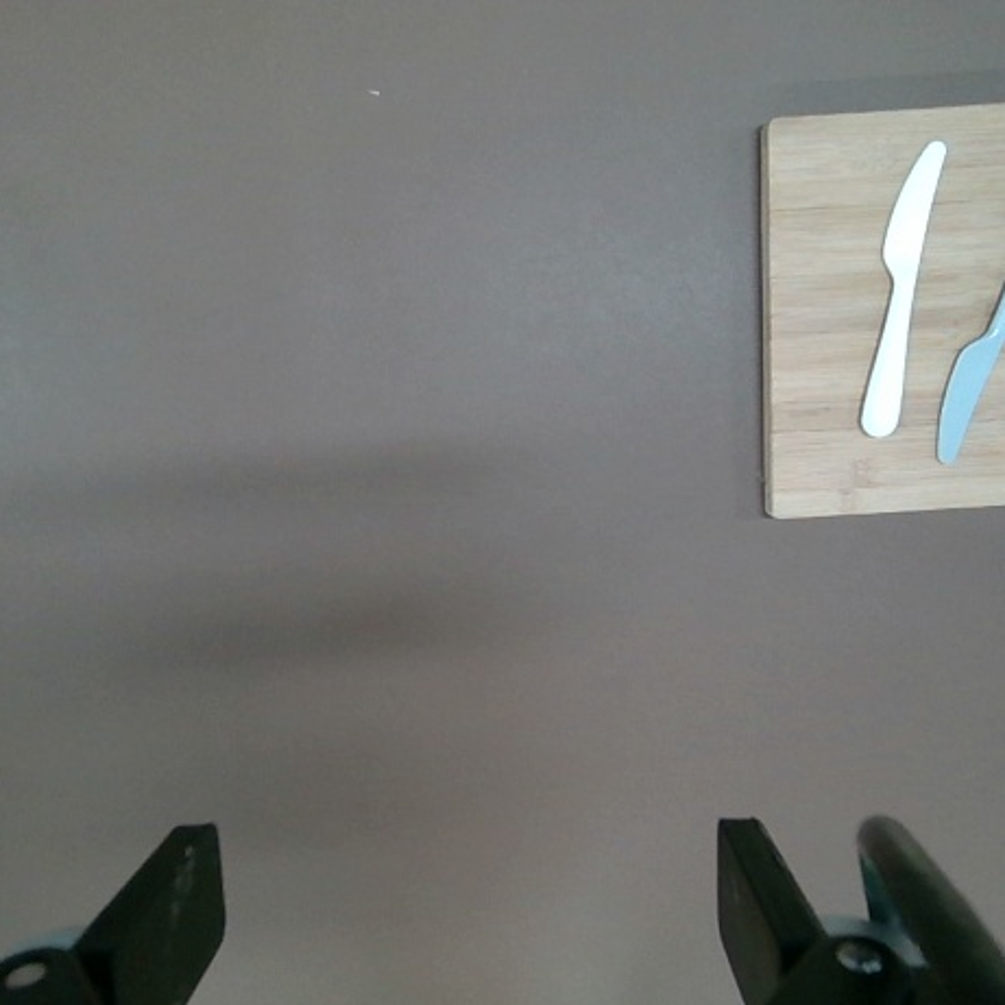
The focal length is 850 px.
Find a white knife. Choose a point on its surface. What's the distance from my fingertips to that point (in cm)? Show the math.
Where the fingertips would meet: at (468, 833), depth ~ 16.4 cm
White knife: at (907, 219), depth ~ 49.6 cm
Forward = object depth - fingertip depth = 49.6 - 16.4 = 33.2 cm
Right of the fingertips ~ 23.9 cm
Down from the fingertips ~ -24.2 cm
Straight-line distance = sqrt(forward**2 + right**2 + down**2) = sqrt(33.2**2 + 23.9**2 + (-24.2)**2) = 47.5 cm
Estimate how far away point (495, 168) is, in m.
0.50
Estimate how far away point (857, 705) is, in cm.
56.9
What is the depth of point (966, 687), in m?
0.57
